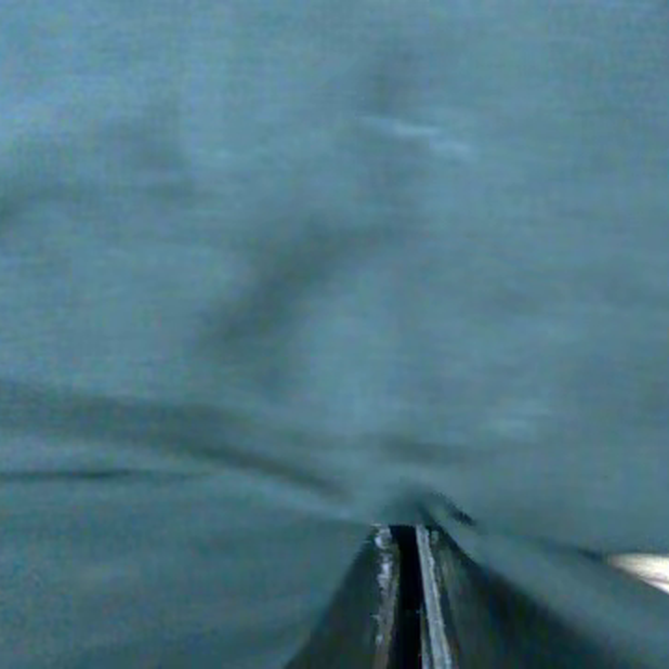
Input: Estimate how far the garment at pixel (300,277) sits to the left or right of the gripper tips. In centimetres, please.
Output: 2.3 cm to the left
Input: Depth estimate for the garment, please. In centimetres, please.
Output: ~11.1 cm
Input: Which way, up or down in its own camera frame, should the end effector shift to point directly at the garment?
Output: up
